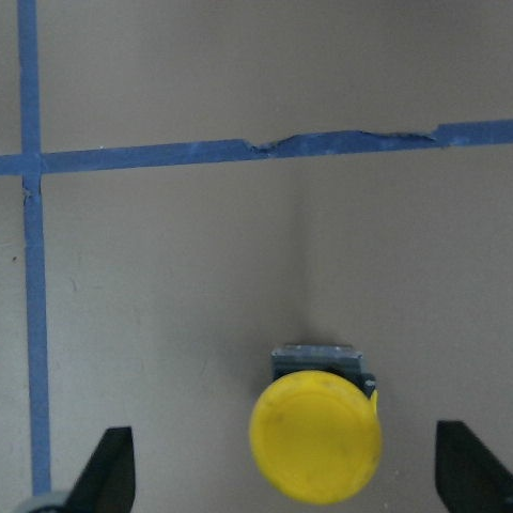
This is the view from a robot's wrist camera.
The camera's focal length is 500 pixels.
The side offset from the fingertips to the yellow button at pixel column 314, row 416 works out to 0.013 m right.
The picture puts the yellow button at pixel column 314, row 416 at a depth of 0.180 m.
